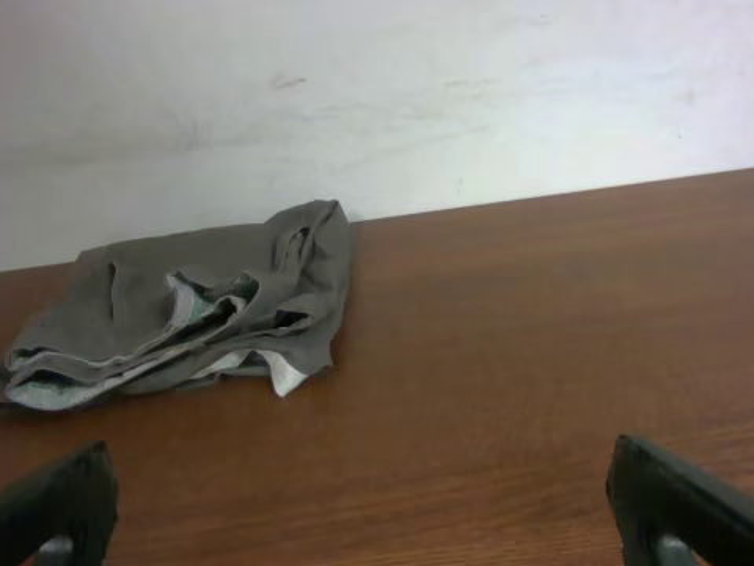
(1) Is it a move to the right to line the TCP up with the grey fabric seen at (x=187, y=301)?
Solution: no
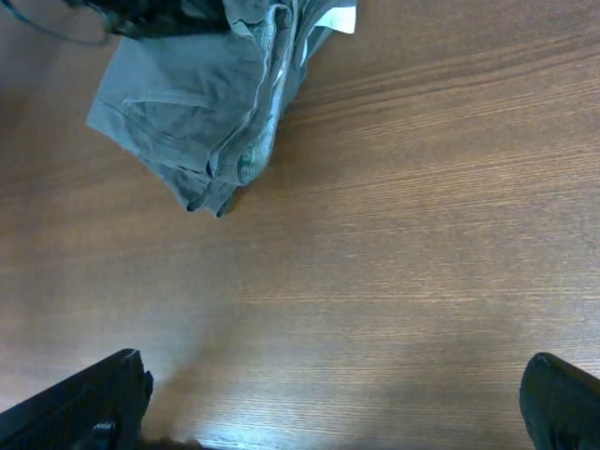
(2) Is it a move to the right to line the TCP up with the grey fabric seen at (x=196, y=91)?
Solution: no
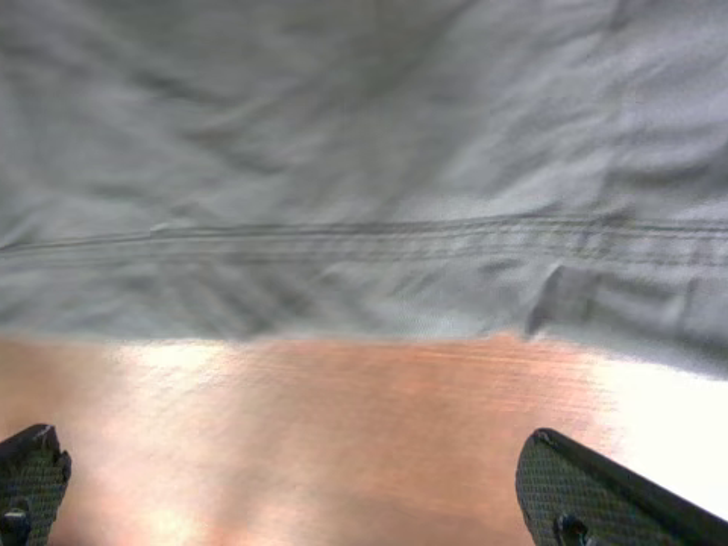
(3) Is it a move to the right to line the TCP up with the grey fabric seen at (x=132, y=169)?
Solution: no
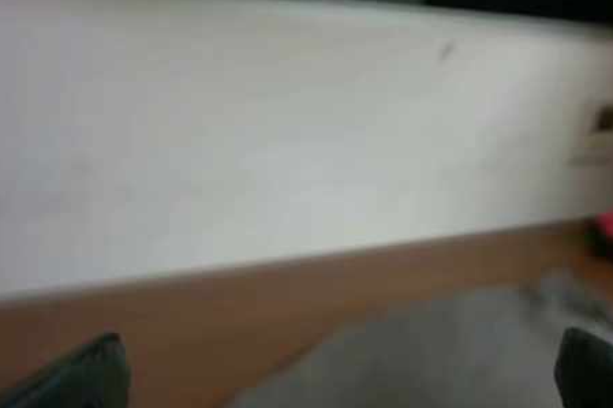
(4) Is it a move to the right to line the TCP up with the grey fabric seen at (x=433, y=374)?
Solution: yes
